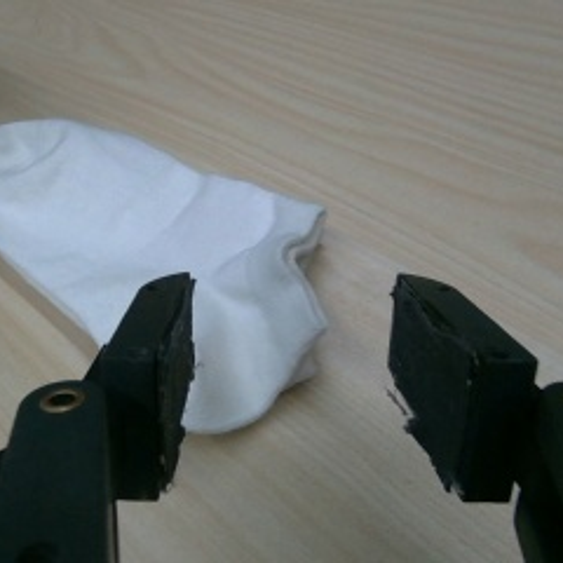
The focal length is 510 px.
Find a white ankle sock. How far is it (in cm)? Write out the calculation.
Position in the image: (97, 214)
Endpoints: (78, 323), (213, 176)
Apparent size = √((213 - 78)² + (323 - 176)²) = 200 px
True size ≈ 7.7 cm
Depth = focal length × true size / apparent size = 510 × 7.7 / 200 = 19.6 cm
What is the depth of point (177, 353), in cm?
8.2
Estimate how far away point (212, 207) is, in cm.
19.5
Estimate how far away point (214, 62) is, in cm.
26.8
